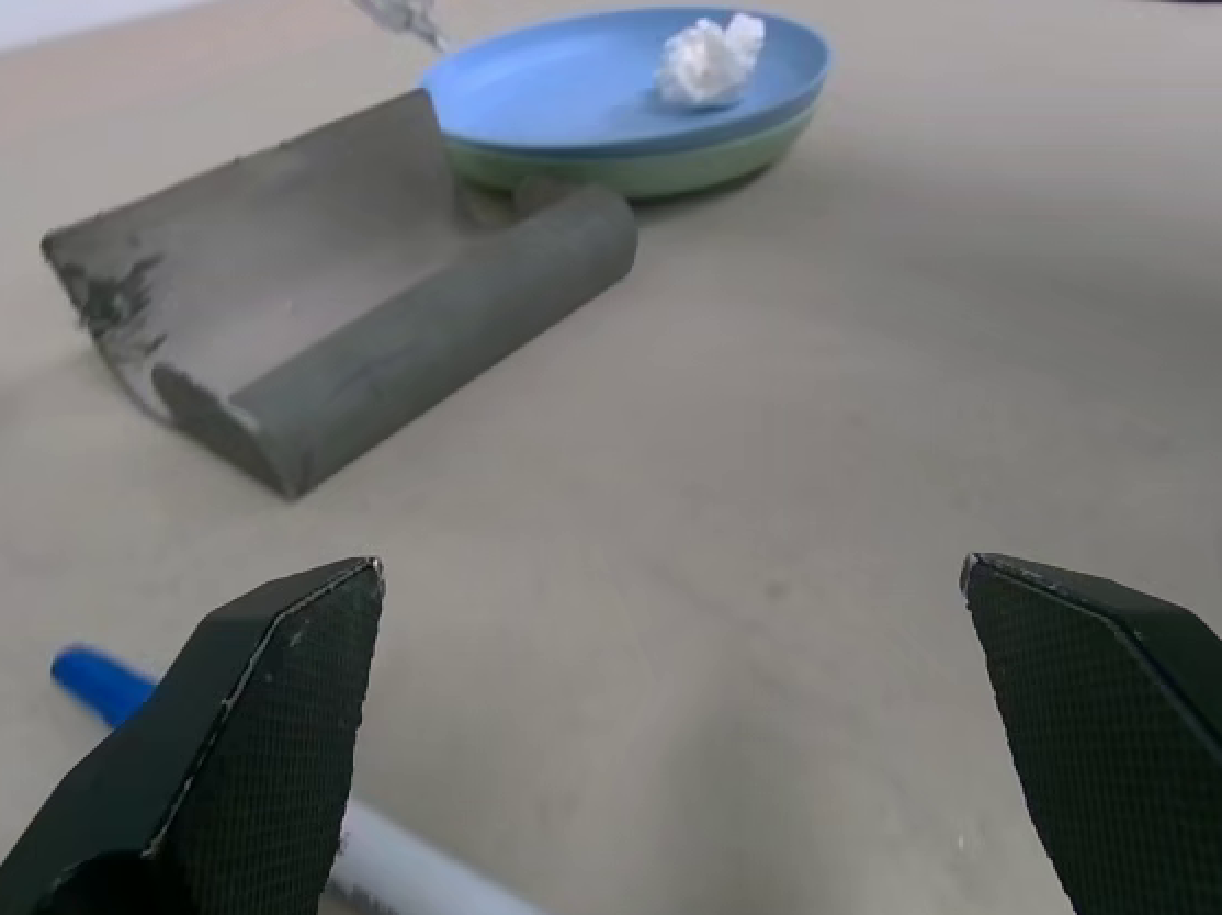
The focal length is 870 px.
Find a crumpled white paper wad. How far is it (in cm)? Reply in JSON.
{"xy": [709, 53], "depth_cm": 38.5}
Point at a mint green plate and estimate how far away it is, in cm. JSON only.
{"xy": [641, 172], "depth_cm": 33.8}
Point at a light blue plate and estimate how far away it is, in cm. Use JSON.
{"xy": [624, 93], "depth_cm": 42.5}
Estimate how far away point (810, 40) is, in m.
0.384
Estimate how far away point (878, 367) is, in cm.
25.3
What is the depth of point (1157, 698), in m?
0.068
